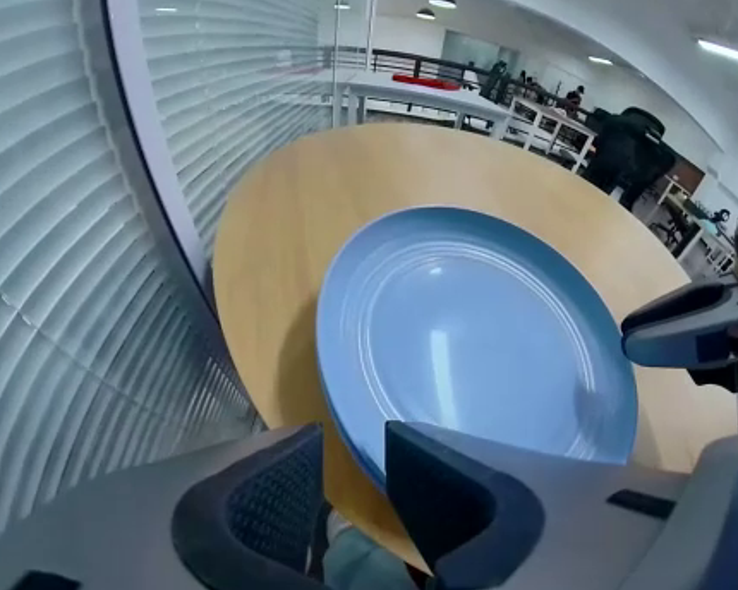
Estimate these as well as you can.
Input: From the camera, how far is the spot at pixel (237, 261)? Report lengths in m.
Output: 0.254 meters
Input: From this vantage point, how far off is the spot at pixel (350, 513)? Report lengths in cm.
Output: 12.7 centimeters
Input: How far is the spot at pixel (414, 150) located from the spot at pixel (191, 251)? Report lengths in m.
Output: 0.481 meters
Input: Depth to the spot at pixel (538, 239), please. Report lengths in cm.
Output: 18.3 centimeters
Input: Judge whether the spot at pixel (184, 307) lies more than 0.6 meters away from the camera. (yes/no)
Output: no
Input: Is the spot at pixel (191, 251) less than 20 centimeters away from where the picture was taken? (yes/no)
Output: no
